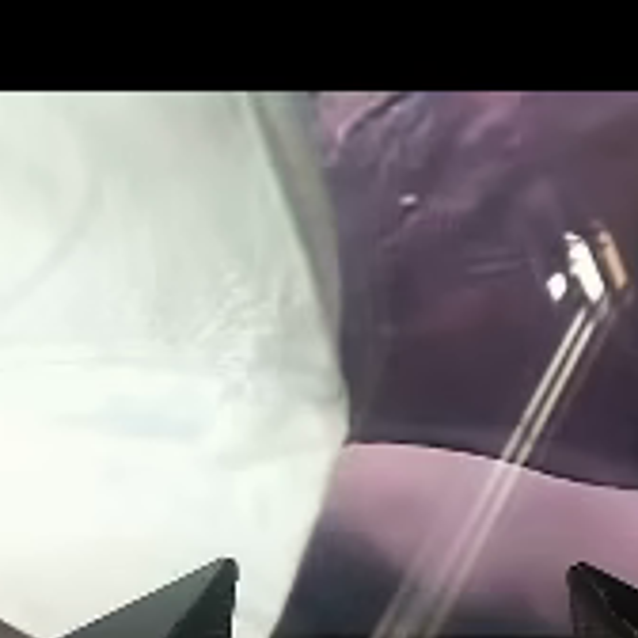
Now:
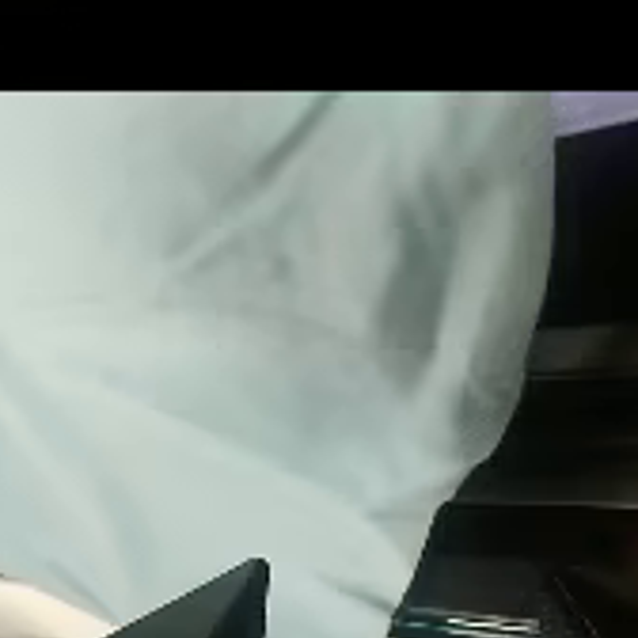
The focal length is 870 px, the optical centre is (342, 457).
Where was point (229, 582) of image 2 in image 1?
on the gripper
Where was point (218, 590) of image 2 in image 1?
on the gripper
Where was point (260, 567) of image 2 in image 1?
on the gripper
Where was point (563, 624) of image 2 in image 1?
on the gripper
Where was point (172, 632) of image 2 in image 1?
on the gripper
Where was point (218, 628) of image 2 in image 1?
on the gripper
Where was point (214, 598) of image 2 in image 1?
on the gripper
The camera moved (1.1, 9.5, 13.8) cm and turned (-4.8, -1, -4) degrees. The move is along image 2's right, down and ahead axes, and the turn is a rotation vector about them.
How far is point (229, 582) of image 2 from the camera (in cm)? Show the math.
Match in image 1: it moves with the camera, so can't triangulate
Estimated depth ≈ 15.3 cm
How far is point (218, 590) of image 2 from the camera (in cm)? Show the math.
Match in image 1: it moves with the camera, so can't triangulate
Estimated depth ≈ 14.8 cm
